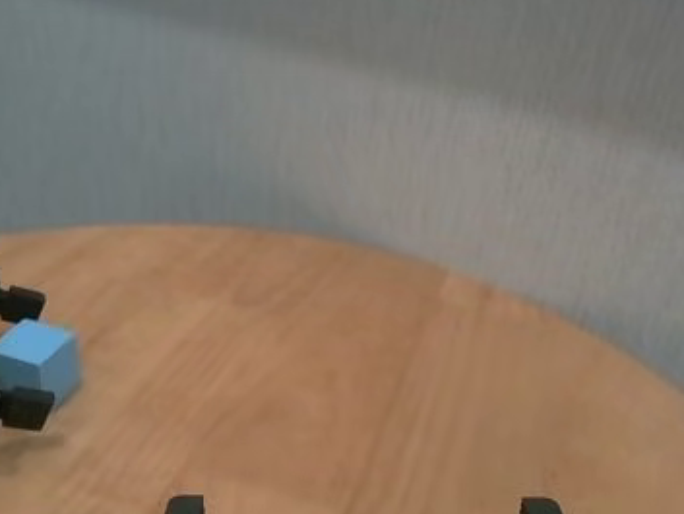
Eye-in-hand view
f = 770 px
- point column 572, row 286 depth estimate: 19.1 inches.
- distance camera to point column 252, row 152: 23.0 inches.
- depth of point column 380, row 509: 12.8 inches.
- point column 508, row 8 depth (from camera): 17.6 inches.
- point column 411, row 187 camera range: 20.5 inches.
- point column 278, row 111 camera distance: 22.0 inches.
- point column 4, row 462 camera range: 12.8 inches.
